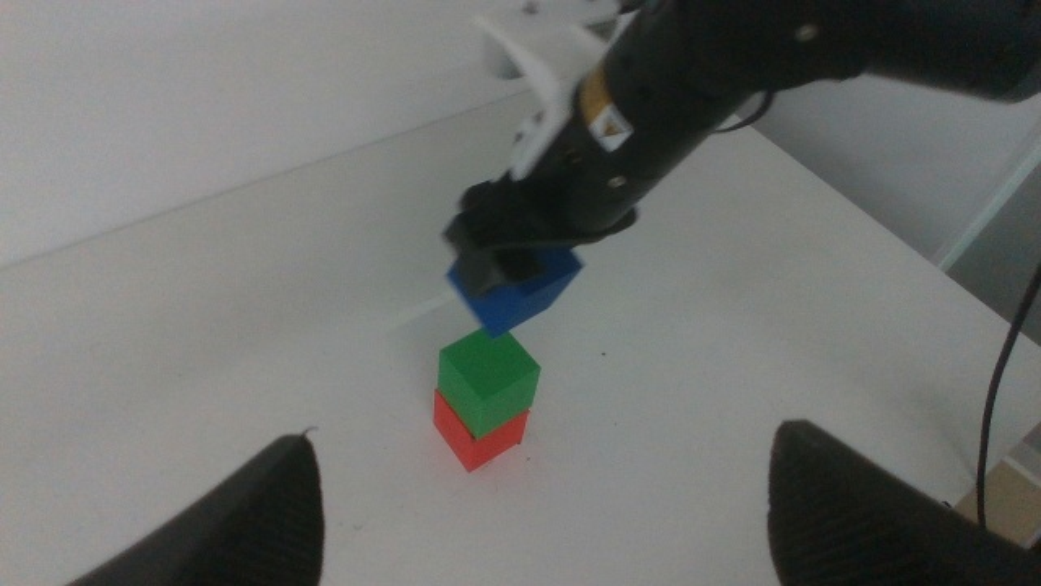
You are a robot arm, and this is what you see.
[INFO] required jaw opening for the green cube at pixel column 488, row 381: 67 millimetres
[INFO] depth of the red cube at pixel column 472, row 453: 529 millimetres
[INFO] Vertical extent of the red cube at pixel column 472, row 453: 44 millimetres
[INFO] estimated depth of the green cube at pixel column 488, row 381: 480 millimetres
